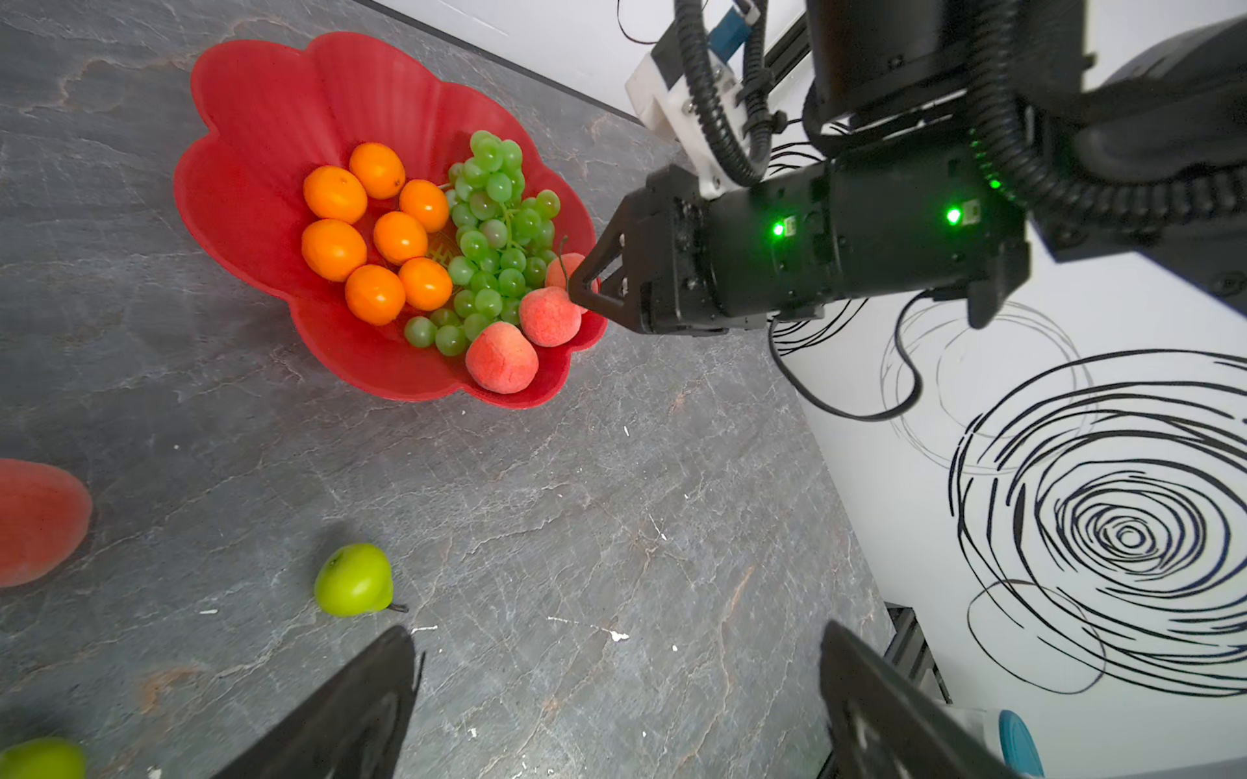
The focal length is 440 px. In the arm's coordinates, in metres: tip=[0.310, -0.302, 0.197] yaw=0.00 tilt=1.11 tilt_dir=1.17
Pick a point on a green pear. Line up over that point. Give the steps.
Green pear: at (357, 577)
Going straight down, the gripper lands at: (389, 653)
Error right in the picture ≈ -0.027 m
Error up in the picture ≈ 0.029 m
Picture right, in the arm's axes = (cos(yaw), sin(yaw)) = (cos(0.00), sin(0.00)) = (1.000, 0.000)
Picture up, in the arm's axes = (-sin(yaw), cos(yaw)) = (0.000, 1.000)
Move = error right × picture right + error up × picture up = -0.027 × (1.000, 0.000) + 0.029 × (0.000, 1.000) = (-0.027, 0.029) m
Goal = tip + move = (0.310, -0.302) + (-0.027, 0.029) = (0.283, -0.273) m
Length of the move = √((-0.027)² + 0.029²) = 0.040 m
Lined up before moving (within 0.02 m)? 0.040 ≥ 0.02, so no
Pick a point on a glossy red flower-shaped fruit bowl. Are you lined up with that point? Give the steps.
Glossy red flower-shaped fruit bowl: at (288, 106)
Going straight down, the gripper lands at: (389, 653)
Error right in the picture ≈ -0.127 m
Error up in the picture ≈ 0.268 m
Picture right, in the arm's axes = (cos(yaw), sin(yaw)) = (cos(0.00), sin(0.00)) = (1.000, 0.000)
Picture up, in the arm's axes = (-sin(yaw), cos(yaw)) = (0.000, 1.000)
Move = error right × picture right + error up × picture up = -0.127 × (1.000, 0.000) + 0.268 × (0.000, 1.000) = (-0.127, 0.268) m
Goal = tip + move = (0.310, -0.302) + (-0.127, 0.268) = (0.183, -0.034) m
Length of the move = √((-0.127)² + 0.268²) = 0.297 m
Lined up (within 0.02 m)? 0.297 ≥ 0.02, so no
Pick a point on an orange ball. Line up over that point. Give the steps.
Orange ball: at (374, 287)
Going straight down, the gripper lands at: (389, 653)
Error right in the picture ≈ -0.056 m
Error up in the picture ≈ 0.175 m
Picture right, in the arm's axes = (cos(yaw), sin(yaw)) = (cos(0.00), sin(0.00)) = (1.000, 0.000)
Picture up, in the arm's axes = (-sin(yaw), cos(yaw)) = (0.000, 1.000)
Move = error right × picture right + error up × picture up = -0.056 × (1.000, 0.000) + 0.175 × (0.000, 1.000) = (-0.056, 0.175) m
Goal = tip + move = (0.310, -0.302) + (-0.056, 0.175) = (0.254, -0.127) m
Length of the move = √((-0.056)² + 0.175²) = 0.184 m
Lined up before moving (within 0.02 m)? 0.184 ≥ 0.02, so no
